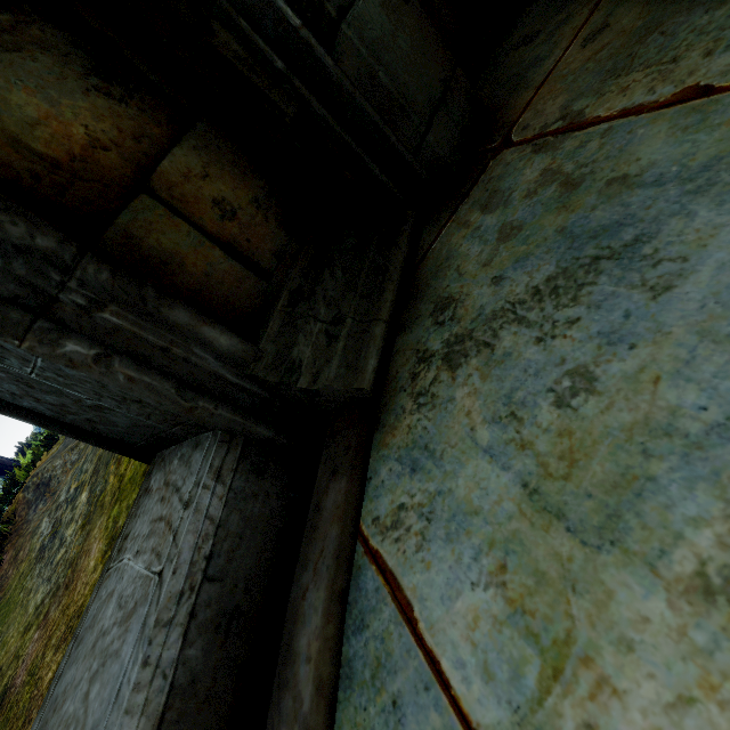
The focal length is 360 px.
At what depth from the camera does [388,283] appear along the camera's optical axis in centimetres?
106

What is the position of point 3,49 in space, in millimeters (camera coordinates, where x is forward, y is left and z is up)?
(789, 780, 682)

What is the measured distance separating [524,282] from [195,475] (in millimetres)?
944

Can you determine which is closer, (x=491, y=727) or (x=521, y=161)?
(x=491, y=727)

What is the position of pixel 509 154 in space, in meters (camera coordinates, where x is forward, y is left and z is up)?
(1.11, -0.44, 0.64)

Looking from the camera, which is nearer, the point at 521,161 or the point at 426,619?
the point at 426,619

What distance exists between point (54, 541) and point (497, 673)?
5.42 metres

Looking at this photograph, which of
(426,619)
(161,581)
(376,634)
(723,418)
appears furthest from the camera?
(161,581)

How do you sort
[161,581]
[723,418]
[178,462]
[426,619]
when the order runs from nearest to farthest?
[723,418], [426,619], [161,581], [178,462]

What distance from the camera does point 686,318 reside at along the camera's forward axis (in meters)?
0.54

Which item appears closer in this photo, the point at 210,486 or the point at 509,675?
the point at 509,675

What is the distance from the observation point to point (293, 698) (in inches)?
26.9

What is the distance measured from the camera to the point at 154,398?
0.85 metres

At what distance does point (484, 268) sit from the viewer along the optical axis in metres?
0.94

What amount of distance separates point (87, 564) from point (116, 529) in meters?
0.48

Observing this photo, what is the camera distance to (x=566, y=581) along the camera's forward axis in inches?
19.4

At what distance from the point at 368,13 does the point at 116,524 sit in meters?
3.39

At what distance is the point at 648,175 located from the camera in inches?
28.1

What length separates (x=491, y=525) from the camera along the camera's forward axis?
603 millimetres

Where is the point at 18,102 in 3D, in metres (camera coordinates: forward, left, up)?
(0.79, 0.75, 0.57)

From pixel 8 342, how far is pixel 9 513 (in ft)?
25.6

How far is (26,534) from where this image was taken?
5152 millimetres

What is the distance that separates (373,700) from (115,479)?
352 centimetres
